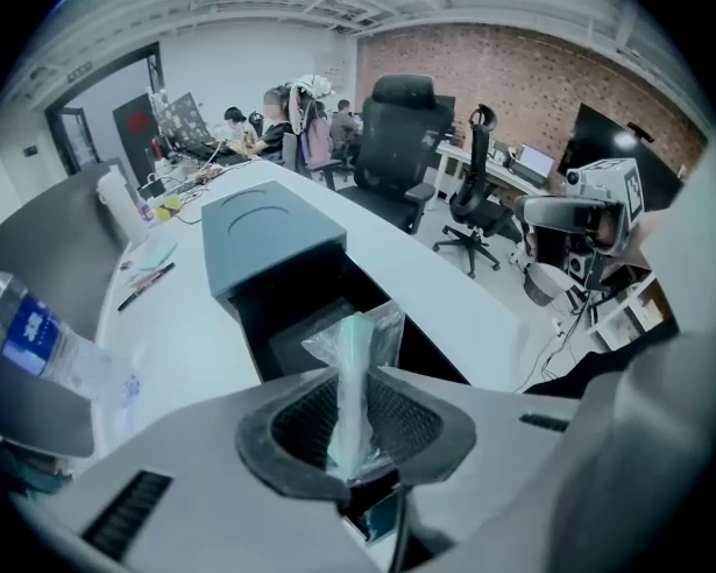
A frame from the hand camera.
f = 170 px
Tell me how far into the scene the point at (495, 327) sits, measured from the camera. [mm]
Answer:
200mm
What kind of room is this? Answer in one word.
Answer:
Office
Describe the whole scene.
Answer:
In a wide fisheye view of an office, a gripper holds a clear plastic package with something pale green inside, in front of a grey-blue box with its black drawer pulled out. The box is on a long white desk with a water bottle, pens and other items, and people are sitting further along it. Black office chairs, a brick wall, a dark screen and another gripper device are also in view.
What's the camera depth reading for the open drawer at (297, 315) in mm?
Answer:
212mm
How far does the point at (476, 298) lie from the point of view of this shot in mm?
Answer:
229mm
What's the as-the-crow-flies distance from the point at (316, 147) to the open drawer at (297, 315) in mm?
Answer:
1448mm
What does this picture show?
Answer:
A gripper holds a pale green item in clear plastic wrapping over an open drawer on a white desk in an office.
